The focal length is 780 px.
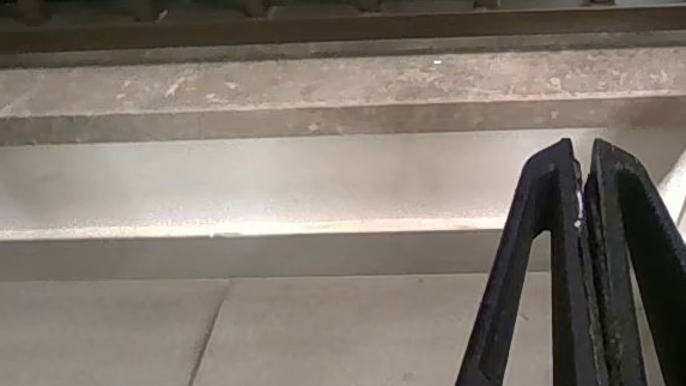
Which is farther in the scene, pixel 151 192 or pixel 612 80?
pixel 151 192

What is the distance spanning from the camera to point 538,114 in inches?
32.20

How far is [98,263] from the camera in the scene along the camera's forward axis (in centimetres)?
111.4

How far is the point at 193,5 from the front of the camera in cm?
95.0

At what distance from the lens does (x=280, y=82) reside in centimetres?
90.5

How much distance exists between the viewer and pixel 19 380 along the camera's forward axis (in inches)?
40.60

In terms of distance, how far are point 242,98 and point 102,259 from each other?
0.34m

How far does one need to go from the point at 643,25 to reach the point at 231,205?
1.773 feet

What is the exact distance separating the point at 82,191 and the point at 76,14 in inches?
8.39

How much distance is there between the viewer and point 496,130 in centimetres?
84.2

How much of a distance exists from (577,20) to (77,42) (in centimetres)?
56.9

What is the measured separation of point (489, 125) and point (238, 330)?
414 mm

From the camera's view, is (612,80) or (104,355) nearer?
(612,80)

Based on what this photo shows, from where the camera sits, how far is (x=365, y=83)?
34.62 inches

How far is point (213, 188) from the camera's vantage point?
1.01 m

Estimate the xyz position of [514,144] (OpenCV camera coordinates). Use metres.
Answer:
(0.193, -0.056, 0.874)

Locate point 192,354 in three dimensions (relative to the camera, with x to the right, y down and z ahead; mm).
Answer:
(-177, 194, 1008)

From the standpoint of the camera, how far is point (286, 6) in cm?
92.1

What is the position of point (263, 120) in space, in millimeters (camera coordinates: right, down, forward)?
(-81, -79, 887)

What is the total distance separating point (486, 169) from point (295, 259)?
28.5cm
